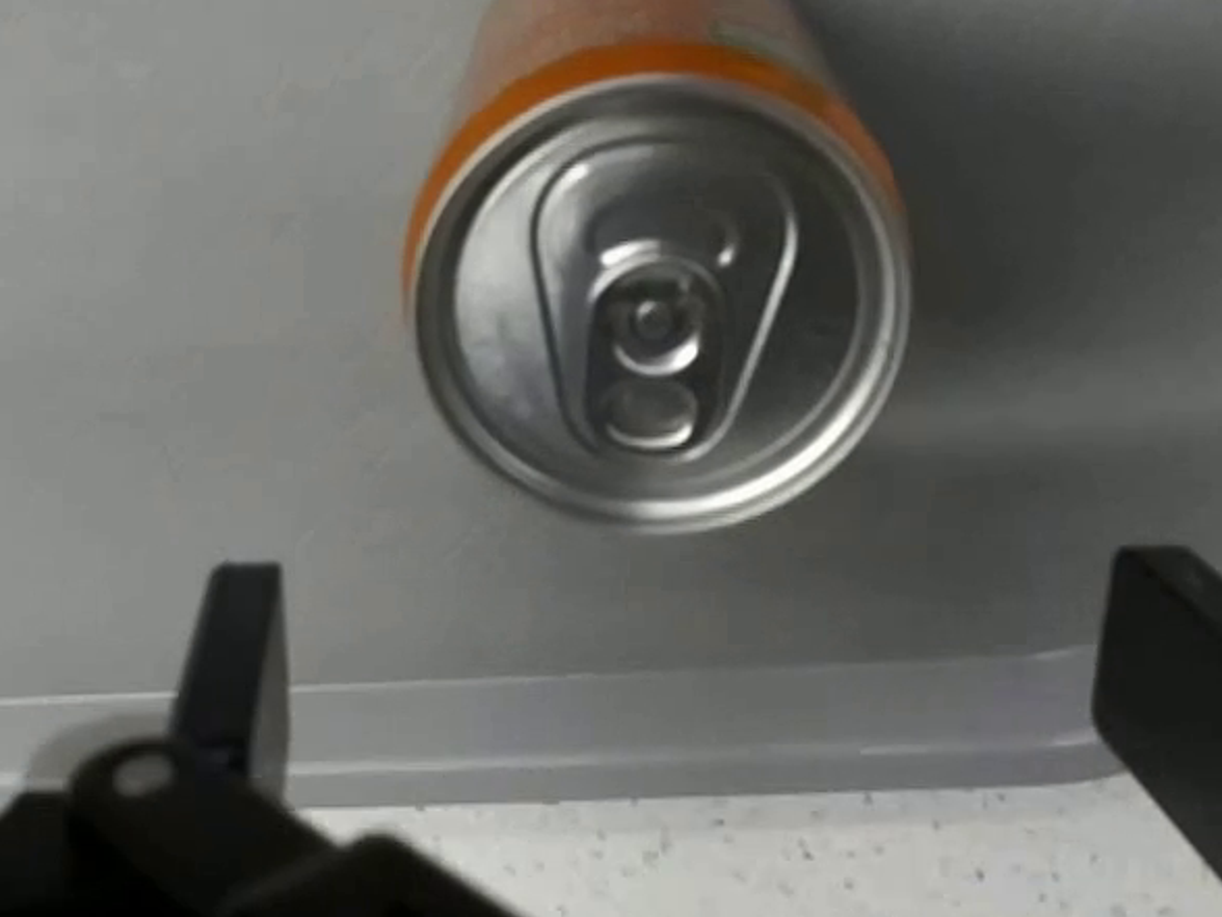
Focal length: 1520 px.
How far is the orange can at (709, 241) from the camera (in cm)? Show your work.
Real span ≈ 5.3 cm
Edge pixels: (443, 144), (907, 314)
Apparent span = √((907 - 443)² + (314 - 144)²) = 494 px
Distance = focal length · real span / apparent span = 1520 · 5.3 / 494 = 16.3 cm
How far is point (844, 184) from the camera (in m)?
0.157
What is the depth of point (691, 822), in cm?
33.0
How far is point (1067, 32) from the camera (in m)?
0.245
